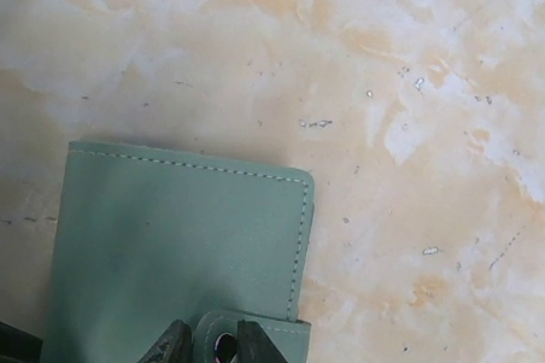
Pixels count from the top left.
For alignment with the sage-green card holder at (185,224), what lateral step should the arm take?
About 0.9 cm left.
What distance along the pointing axis separates the jaws from the sage-green card holder?
About 2.3 cm along the axis.
